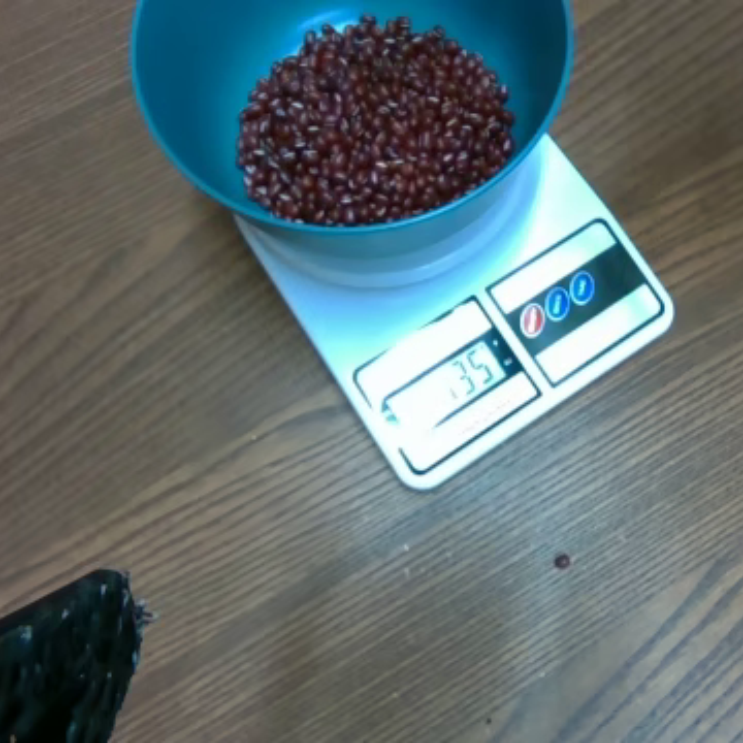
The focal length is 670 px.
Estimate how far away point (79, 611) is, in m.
0.083
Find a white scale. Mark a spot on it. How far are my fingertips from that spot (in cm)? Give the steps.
Where the fingertips would meet: pixel (457, 611), depth ≈ 9.5 cm
White scale: pixel (465, 337), depth ≈ 30.8 cm
Forward = object depth − fingertip depth = 30.8 − 9.5 = 21.3 cm
Right of the fingertips ≈ 0.1 cm
Down from the fingertips ≈ -5.0 cm
Straight-line distance = √(forward² + right² + down²) = √(21.3² + 0.1² + (-5.0)²) = 21.9 cm
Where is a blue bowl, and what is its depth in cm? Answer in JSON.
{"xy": [207, 42], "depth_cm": 28.3}
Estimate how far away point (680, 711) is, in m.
0.285
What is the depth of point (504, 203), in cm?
30.4
